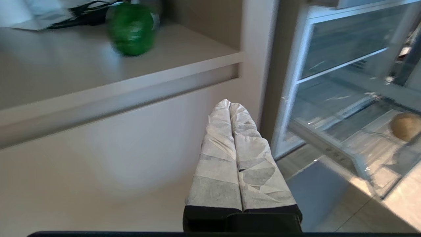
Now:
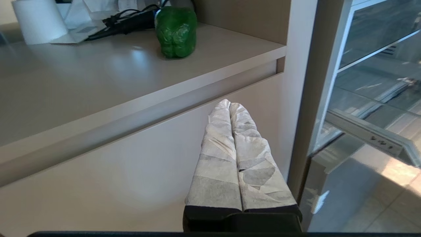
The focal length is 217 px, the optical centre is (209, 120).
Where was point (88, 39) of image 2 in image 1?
[51, 27]
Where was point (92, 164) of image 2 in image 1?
[18, 157]
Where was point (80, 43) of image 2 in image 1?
[42, 30]
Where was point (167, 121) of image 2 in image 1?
[106, 119]
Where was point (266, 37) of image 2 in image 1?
[224, 42]
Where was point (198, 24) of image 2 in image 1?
[165, 23]
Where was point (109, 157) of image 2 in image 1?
[38, 151]
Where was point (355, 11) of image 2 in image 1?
[314, 24]
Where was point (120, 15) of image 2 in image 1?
[88, 6]
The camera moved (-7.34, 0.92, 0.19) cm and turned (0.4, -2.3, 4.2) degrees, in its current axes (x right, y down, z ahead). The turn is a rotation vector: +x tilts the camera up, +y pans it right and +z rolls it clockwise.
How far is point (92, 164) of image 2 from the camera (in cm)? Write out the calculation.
Same point in image 1: (18, 157)
Lens distortion: small
Without the rotation = (18, 157) rotated by (-0.4, 2.3, -4.2) degrees = (36, 170)
Disparity in x = 36 - 92 = -56 px
Pixels from centre = 36 - 209 = -173 px
Depth = (focal length * move right - pixels from centre * move ahead) / disparity = (217 * (-7.34) - (-173) * 0.19) / (-56) = (-1592.78 - (-32.87)) / (-56) = -1559.91 / (-56) = 27.9 cm
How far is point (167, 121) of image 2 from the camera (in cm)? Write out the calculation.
Same point in image 1: (106, 119)
Lens distortion: small
Without the rotation = (106, 119) rotated by (-0.4, 2.3, -4.2) degrees = (117, 128)
Disparity in x = 117 - 167 = -50 px
Pixels from centre = 117 - 209 = -92 px
Depth = (focal length * move right - pixels from centre * move ahead) / disparity = (217 * (-7.34) - (-92) * 0.19) / (-50) = (-1592.78 - (-17.48)) / (-50) = -1575.3 / (-50) = 31.5 cm
